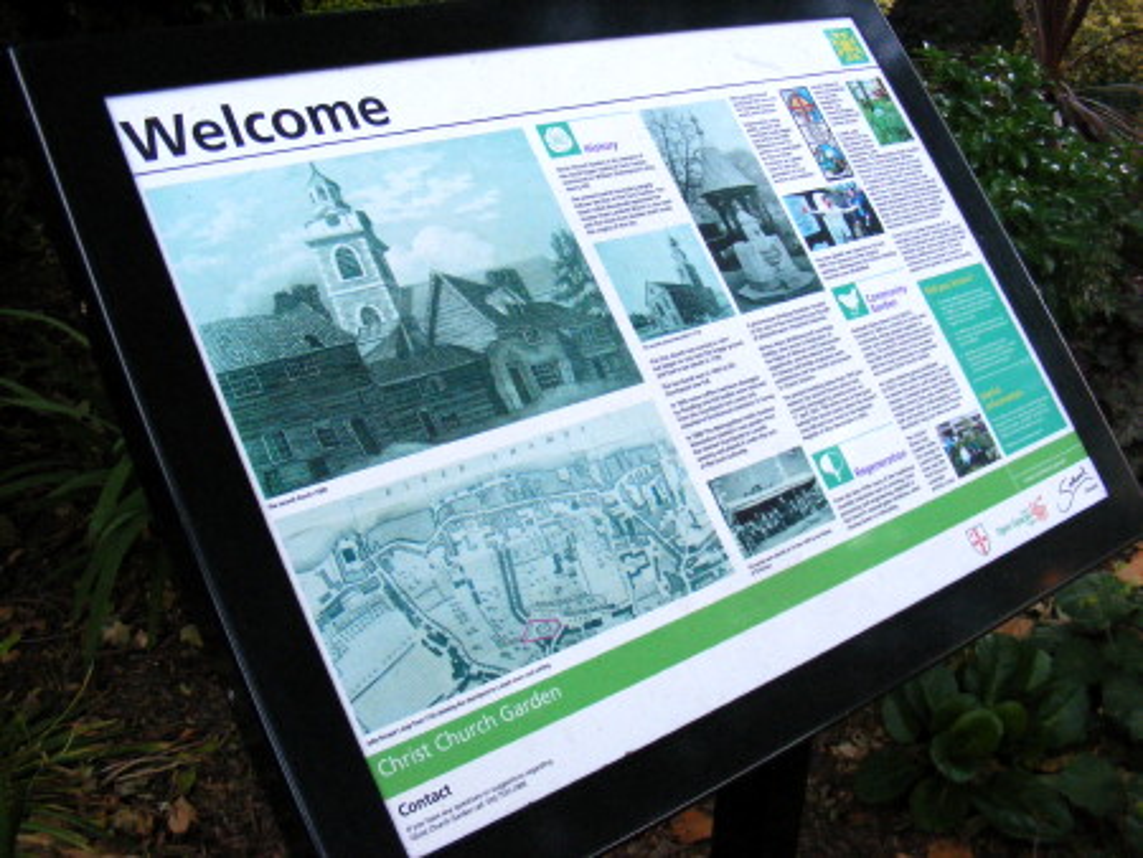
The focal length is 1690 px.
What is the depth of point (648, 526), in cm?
148.9
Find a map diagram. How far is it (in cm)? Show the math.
Pixel: (499, 559)
Edge pixels: (321, 625), (692, 493)
Size in pixels = √((692 - 321)² + (625 - 493)²) = 394 px
Real size ≈ 32.8 cm
Depth = focal length × real size / size in pixels = 1690 × 32.8 / 394 = 140.7 cm
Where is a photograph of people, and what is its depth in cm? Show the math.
Pixel: (773, 501)
Edge pixels: (722, 514), (821, 488)
Size in pixels = √((821 - 722)² + (514 - 488)²) = 102 px
Real size ≈ 9.5 cm
Depth = focal length × real size / size in pixels = 1690 × 9.5 / 102 = 157.4 cm
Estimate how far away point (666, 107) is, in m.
1.682
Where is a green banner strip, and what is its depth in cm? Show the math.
Pixel: (699, 628)
Edge pixels: (379, 780), (1080, 445)
Size in pixels = √((1080 - 379)² + (780 - 445)²) = 777 px
Real size ≈ 67.1 cm
Depth = focal length × real size / size in pixels = 1690 × 67.1 / 777 = 145.9 cm
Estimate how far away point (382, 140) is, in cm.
148.5
